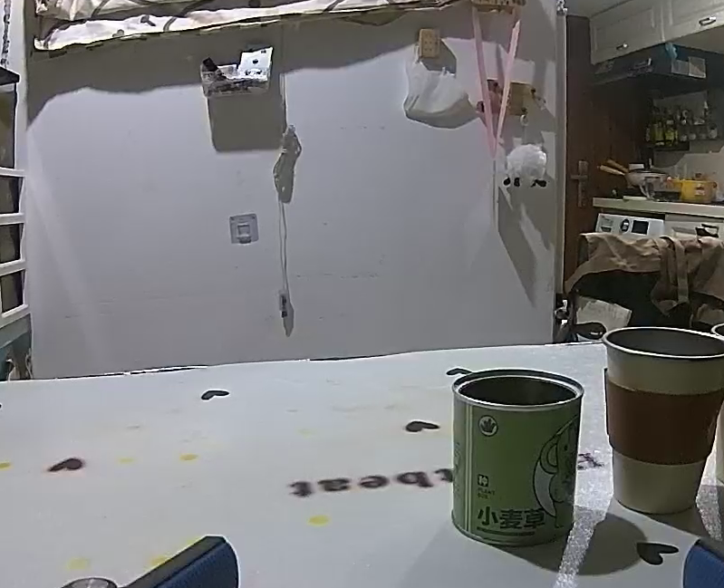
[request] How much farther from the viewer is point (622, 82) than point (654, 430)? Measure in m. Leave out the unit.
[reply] 2.86
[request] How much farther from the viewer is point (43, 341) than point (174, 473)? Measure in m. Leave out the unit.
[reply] 0.83
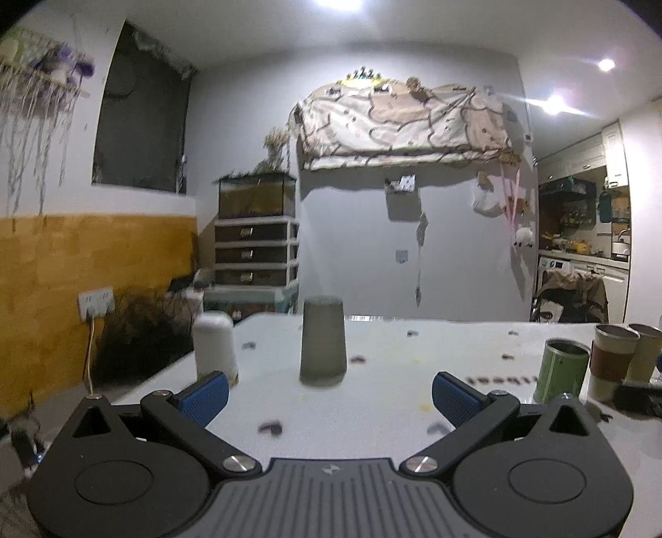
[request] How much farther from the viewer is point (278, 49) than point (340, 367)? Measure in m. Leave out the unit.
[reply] 0.70
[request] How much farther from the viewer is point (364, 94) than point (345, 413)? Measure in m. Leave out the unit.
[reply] 0.80
